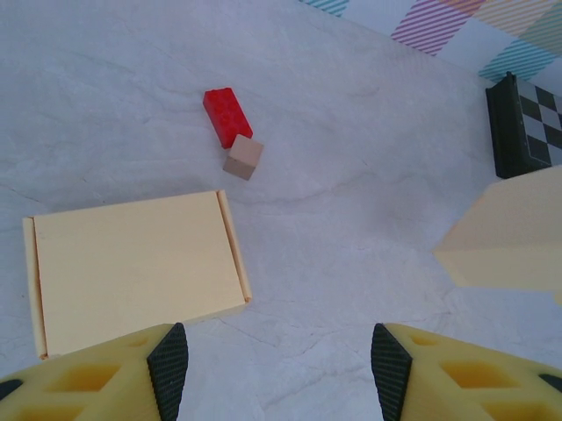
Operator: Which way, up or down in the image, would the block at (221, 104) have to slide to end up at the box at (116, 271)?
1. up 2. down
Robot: 2
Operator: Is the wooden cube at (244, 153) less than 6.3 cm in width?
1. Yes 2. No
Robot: 1
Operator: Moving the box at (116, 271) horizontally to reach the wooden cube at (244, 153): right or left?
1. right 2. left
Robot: 1
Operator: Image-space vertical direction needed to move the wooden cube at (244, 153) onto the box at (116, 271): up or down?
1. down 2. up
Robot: 1
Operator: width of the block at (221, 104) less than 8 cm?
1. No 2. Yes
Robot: 2
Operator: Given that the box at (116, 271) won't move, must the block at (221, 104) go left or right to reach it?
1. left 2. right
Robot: 1
